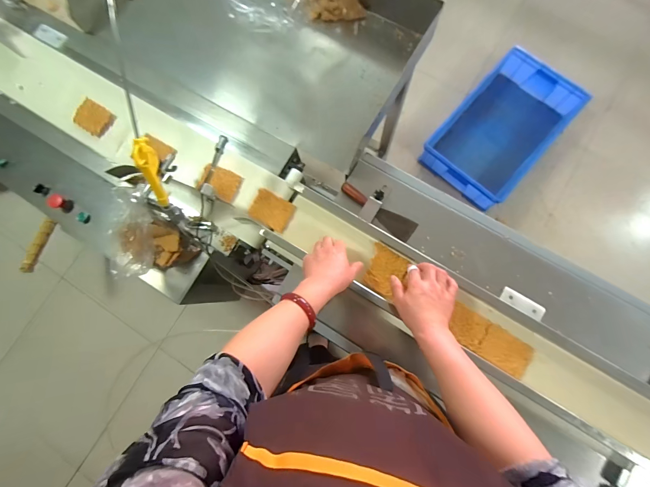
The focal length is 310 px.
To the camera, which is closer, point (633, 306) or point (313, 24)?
point (633, 306)

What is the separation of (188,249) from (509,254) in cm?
72.2

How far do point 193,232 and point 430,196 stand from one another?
525 millimetres

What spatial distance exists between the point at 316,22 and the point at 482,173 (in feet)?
3.196

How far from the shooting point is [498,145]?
4.576ft

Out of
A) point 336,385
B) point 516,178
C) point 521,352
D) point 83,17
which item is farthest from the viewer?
point 516,178

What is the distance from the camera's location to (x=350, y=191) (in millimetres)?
656

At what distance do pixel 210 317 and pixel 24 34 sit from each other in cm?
114.3

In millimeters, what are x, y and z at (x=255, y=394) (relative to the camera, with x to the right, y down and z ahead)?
(-80, 173, 351)

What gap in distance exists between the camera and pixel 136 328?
134.6 centimetres

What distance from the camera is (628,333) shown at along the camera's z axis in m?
0.585

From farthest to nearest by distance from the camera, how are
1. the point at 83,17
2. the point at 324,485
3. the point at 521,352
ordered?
the point at 83,17, the point at 521,352, the point at 324,485

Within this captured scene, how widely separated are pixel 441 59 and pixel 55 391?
233.9cm

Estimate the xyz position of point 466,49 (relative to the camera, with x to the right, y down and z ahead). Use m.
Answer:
(0.662, -0.907, 1.428)

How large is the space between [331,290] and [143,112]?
24.26 inches

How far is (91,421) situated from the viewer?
59.45 inches

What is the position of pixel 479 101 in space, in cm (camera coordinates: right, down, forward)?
(70.8, -64.9, 139.8)

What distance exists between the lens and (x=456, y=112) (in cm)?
136.0

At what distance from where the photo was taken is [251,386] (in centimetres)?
35.0

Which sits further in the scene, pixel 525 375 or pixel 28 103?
pixel 28 103

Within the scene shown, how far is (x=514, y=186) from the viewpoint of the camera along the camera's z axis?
1260mm

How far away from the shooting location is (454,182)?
130.5 cm

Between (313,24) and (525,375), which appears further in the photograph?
(313,24)
